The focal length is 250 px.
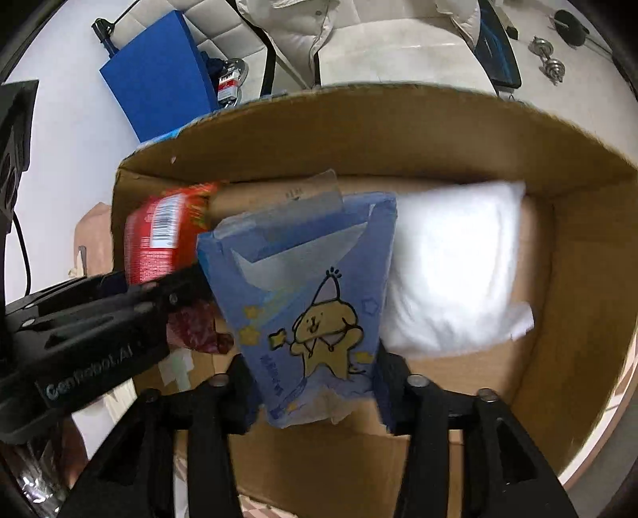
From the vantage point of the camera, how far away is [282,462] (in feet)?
0.534

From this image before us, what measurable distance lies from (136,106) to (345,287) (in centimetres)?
80.9

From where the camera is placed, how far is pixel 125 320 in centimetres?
5.8

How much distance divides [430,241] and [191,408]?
12.9 cm

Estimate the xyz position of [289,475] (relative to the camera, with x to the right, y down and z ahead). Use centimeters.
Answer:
(-2.3, 16.7, 14.8)

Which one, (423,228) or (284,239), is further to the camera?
(423,228)

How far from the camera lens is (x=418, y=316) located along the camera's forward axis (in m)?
0.125

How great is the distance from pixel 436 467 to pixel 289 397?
2.85 inches

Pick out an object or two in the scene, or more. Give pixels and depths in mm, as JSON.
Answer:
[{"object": "white pillow-like pack", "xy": [450, 267], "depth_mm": 114}, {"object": "red pack", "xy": [159, 243], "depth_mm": 116}, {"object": "blue tissue pack", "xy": [307, 302], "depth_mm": 83}]

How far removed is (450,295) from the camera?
0.115m

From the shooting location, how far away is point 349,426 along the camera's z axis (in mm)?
208

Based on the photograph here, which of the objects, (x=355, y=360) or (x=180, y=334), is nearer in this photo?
(x=355, y=360)

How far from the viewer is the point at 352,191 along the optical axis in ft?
0.579

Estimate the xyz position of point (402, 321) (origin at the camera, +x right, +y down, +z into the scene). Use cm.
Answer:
(4.8, 2.9, 13.1)

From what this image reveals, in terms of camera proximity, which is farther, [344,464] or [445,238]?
[344,464]

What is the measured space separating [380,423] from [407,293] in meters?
0.152

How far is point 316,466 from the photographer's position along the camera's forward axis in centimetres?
16.0

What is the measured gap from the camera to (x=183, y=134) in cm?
9.8
